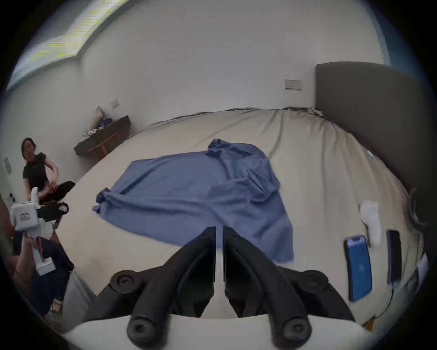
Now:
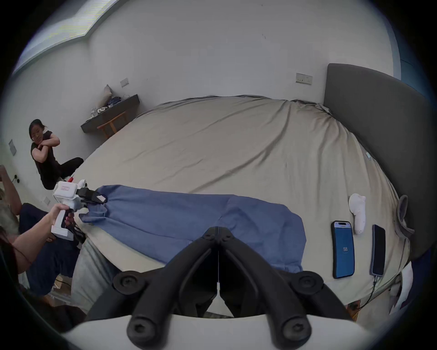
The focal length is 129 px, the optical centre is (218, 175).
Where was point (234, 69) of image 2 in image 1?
[222, 83]
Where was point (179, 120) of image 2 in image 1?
[169, 139]
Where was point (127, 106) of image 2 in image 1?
[118, 128]
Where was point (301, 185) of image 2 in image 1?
[307, 198]
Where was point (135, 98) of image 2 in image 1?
[126, 119]
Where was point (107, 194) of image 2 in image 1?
moved
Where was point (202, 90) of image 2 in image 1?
[192, 107]
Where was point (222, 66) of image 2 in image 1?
[210, 81]
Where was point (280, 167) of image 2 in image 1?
[280, 180]
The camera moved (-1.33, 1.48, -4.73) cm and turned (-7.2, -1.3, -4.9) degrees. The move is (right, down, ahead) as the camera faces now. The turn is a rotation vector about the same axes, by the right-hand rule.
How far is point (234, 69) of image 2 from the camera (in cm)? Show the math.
Match in image 1: (222, 83)
Lens distortion: too large to triangulate
Depth ≈ 98.8 cm
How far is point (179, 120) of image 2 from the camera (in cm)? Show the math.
Match in image 1: (169, 139)
Lens distortion: small
With the camera's turn undone = (169, 139) rotated by (7.2, 1.3, 4.9) degrees = (174, 117)
Shift in x = 174 - 179 = -5 px, too small to triangulate
Depth ≈ 79.5 cm
